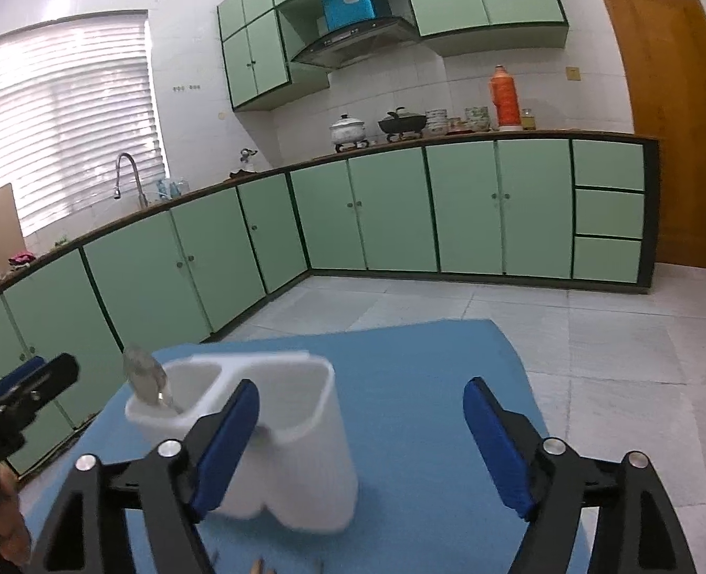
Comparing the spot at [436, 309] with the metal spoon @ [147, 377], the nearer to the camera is the metal spoon @ [147, 377].
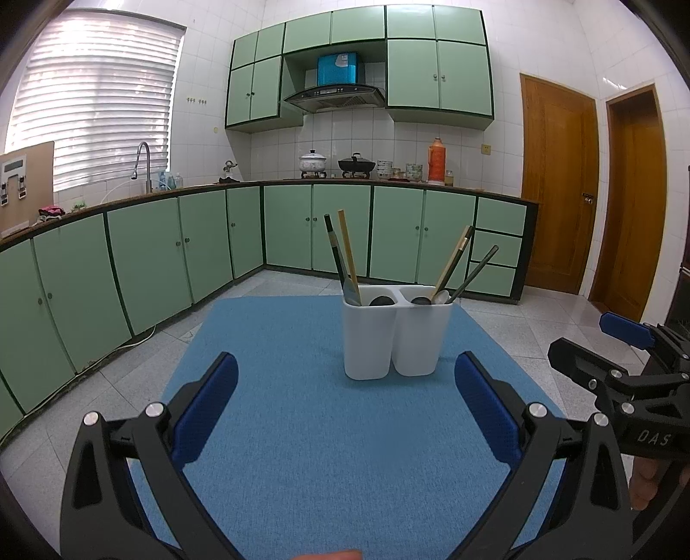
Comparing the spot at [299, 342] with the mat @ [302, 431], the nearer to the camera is the mat @ [302, 431].
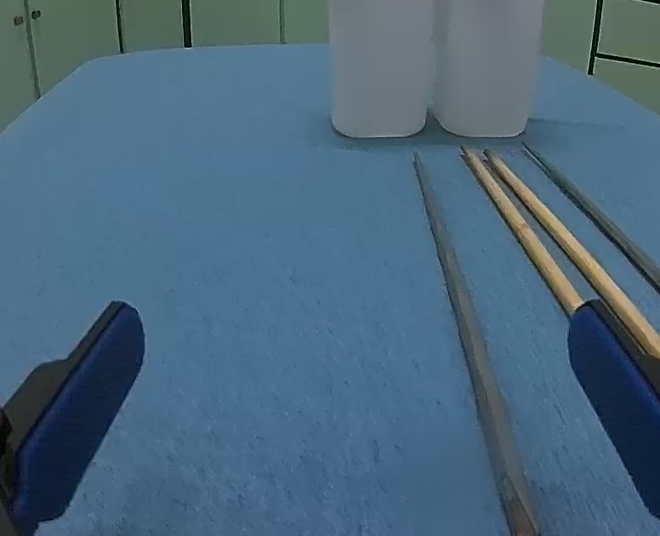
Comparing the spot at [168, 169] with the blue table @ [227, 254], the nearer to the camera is the blue table @ [227, 254].
